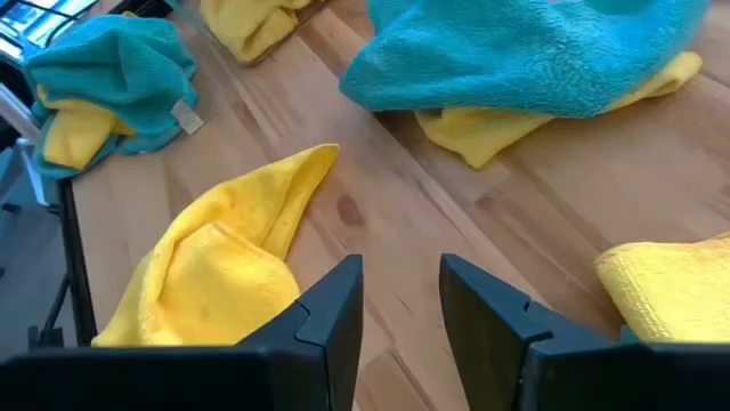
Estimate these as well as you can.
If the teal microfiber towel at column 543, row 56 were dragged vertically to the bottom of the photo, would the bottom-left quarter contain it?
no
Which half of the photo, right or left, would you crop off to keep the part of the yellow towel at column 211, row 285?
right
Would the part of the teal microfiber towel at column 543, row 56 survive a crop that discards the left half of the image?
yes
